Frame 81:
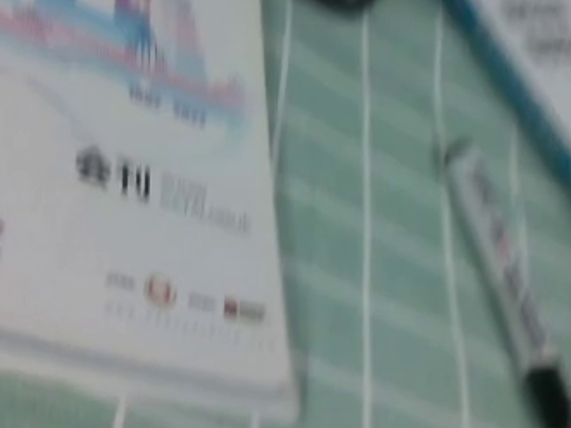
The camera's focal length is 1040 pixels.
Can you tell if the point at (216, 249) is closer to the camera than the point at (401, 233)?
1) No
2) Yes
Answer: 2) Yes
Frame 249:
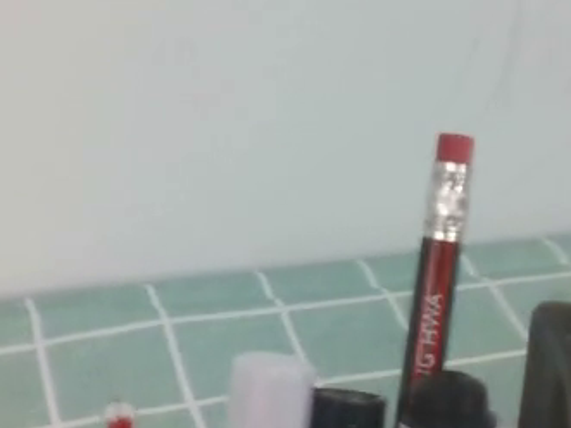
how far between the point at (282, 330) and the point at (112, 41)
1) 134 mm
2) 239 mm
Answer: 1) 134 mm
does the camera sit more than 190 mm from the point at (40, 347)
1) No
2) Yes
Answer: 2) Yes
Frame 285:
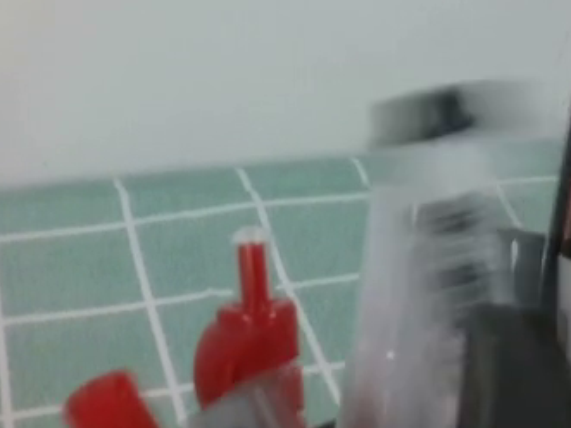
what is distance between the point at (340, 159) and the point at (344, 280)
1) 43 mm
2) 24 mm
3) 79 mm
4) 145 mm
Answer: 3) 79 mm
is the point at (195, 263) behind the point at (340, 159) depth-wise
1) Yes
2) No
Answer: 2) No
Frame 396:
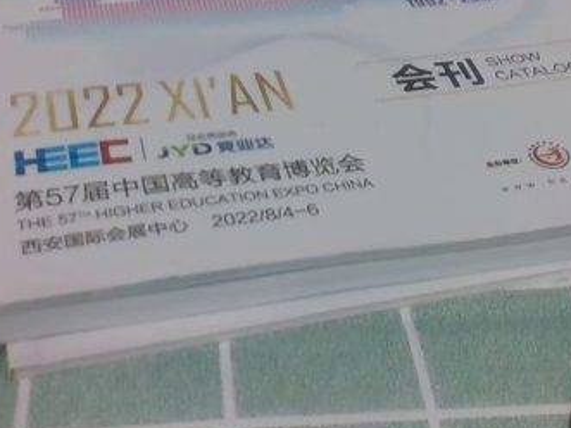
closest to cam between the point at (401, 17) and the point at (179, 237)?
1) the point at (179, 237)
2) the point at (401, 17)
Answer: 1) the point at (179, 237)
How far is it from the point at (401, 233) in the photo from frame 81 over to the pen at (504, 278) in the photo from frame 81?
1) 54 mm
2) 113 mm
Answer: 1) 54 mm
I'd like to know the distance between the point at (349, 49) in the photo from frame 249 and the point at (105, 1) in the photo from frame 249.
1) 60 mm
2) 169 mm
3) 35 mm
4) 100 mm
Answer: 4) 100 mm
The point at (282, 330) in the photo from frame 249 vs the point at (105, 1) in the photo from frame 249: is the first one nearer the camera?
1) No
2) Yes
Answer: 1) No
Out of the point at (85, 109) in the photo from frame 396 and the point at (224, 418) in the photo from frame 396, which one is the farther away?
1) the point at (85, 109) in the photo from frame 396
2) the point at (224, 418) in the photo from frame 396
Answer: 1) the point at (85, 109) in the photo from frame 396
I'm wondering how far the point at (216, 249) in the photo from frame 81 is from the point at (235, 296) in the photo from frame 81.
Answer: 18 mm
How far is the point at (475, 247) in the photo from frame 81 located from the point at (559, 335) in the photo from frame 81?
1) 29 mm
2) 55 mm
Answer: 2) 55 mm
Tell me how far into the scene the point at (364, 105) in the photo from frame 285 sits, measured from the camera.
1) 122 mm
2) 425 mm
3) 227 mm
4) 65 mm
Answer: 2) 425 mm
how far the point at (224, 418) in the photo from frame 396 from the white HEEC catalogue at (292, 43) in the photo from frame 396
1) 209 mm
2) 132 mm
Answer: 2) 132 mm
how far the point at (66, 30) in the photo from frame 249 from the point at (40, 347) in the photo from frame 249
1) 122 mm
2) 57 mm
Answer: 1) 122 mm
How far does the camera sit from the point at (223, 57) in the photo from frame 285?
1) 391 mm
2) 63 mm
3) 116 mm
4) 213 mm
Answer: 1) 391 mm
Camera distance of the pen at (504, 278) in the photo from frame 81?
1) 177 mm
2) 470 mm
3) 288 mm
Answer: 2) 470 mm
